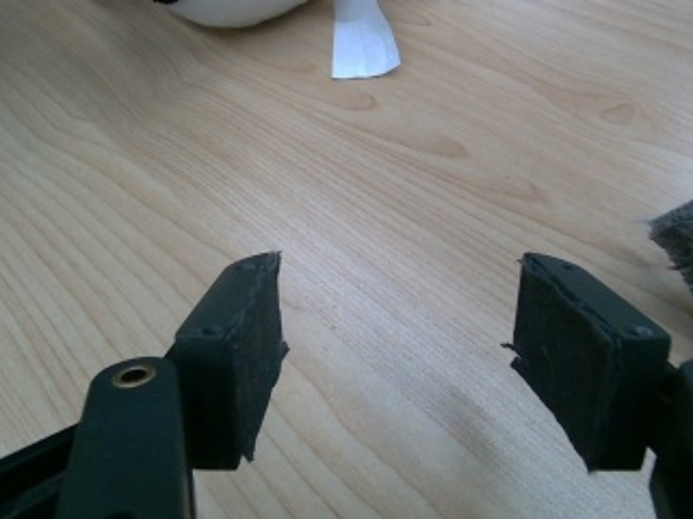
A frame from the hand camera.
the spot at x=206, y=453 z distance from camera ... 0.07 m
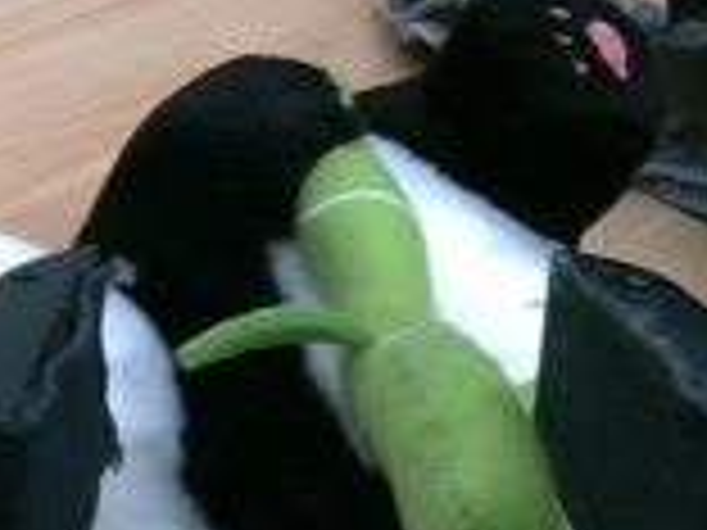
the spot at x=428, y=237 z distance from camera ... 0.16 m
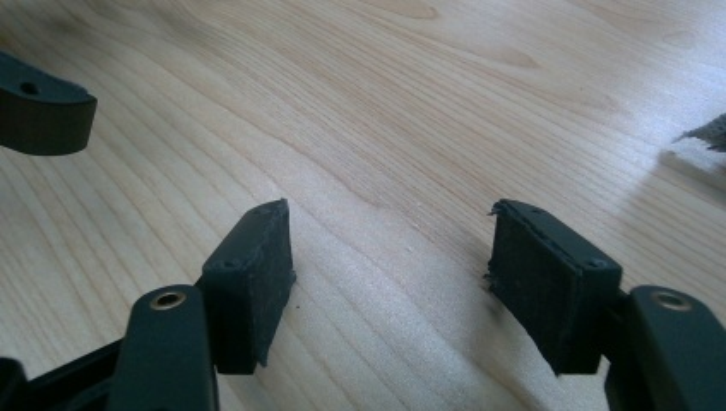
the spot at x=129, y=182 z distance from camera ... 0.12 m
